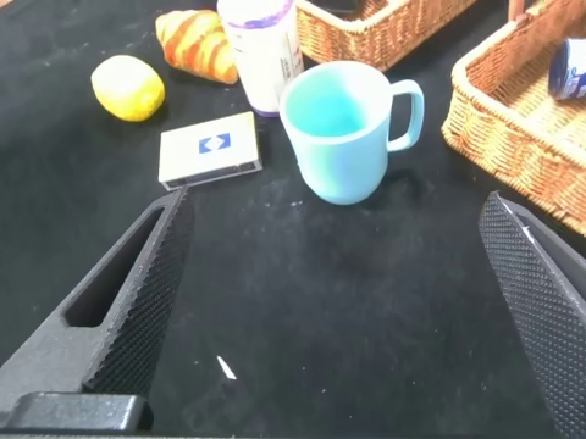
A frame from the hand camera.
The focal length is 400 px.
From where this photo was taken, how far away is point <148, 89> (cm)?

42.4

From where this photo was taken, how far away is point <321, 194> (cm)?

33.9

From where this photo was taken, how far away is point <119, 217> (cm)?

38.9

From where this photo was taken, how far away is point <169, 417> (cm)?

28.9

From where this photo was taken, how far away is point <565, 317> (cm)?

8.4

From where this photo was taken, how far away is point <70, 407> (cm)?

6.0

Between point <169, 417> and point <374, 168>, what's the distance (cm)?

24.1

